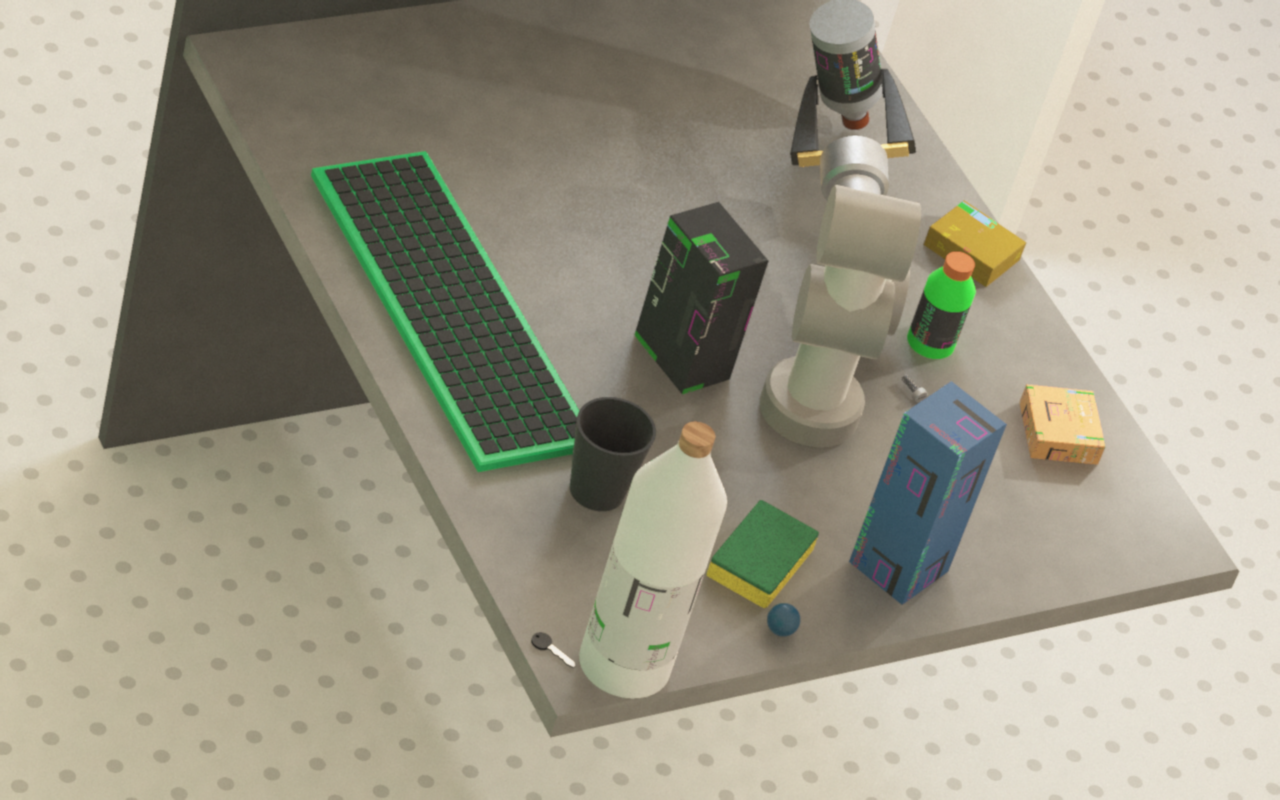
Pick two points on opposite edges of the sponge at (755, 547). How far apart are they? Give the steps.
Physical span ≈ 7.2 cm
Endpoints: (734, 530), (791, 576)
Span in the image = √((791 - 734)² + (576 - 530)²) = 73 px
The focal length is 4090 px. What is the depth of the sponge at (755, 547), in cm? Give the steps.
Depth = focal length · physical span / span in the image = 4090 · 7.2 / 73 = 403.4 cm
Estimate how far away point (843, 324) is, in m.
4.01
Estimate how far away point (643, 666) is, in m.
3.79
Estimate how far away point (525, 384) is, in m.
4.06
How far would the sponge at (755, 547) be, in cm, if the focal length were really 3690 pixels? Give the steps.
Depth = focal length · physical span / span in the image = 3690 · 7.2 / 73 = 363.9 cm
